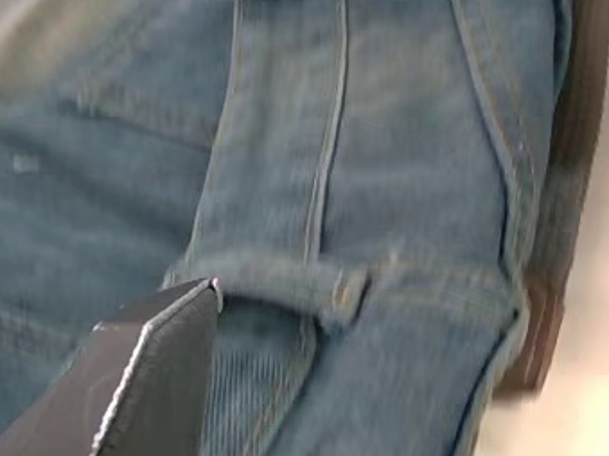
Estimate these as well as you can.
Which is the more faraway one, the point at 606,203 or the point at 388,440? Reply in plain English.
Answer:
That would be the point at 606,203.
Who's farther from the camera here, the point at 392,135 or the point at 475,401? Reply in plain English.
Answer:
That's the point at 392,135.
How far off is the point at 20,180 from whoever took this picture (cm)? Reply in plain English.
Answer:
The point at 20,180 sits about 22.6 centimeters away.
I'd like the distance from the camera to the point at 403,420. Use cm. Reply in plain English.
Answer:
It's roughly 14.1 centimeters from the lens.
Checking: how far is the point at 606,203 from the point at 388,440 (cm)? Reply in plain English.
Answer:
11.4 centimeters
